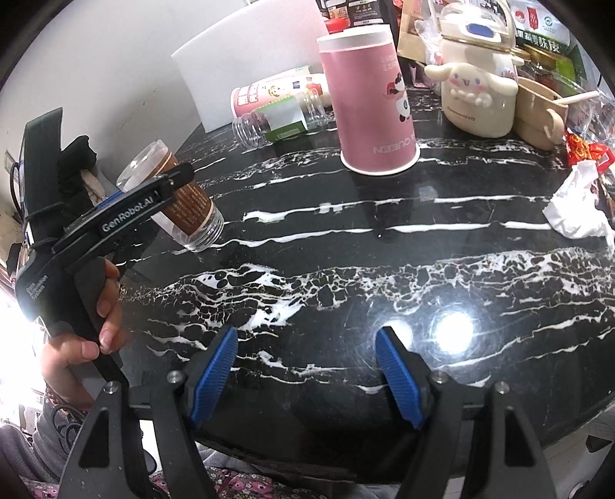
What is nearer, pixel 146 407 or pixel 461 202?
pixel 146 407

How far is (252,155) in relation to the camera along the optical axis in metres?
0.320

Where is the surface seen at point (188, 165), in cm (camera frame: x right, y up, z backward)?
(-9.8, 8.4, -16.9)

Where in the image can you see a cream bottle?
(477,92)

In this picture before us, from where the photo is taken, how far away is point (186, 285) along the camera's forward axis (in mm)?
227

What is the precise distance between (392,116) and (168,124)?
0.862m

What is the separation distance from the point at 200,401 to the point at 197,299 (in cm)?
15.9

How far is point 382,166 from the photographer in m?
0.204

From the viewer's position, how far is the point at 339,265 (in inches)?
7.00

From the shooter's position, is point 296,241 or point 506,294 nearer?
point 506,294

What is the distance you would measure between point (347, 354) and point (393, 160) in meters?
0.175

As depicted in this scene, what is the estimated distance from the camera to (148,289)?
0.250 meters

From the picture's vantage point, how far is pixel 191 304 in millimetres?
210

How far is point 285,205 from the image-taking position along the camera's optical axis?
23.4 centimetres

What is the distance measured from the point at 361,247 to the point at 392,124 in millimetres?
113

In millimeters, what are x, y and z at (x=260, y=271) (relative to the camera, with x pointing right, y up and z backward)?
(-40, -5, -201)

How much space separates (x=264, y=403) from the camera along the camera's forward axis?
0.142 m
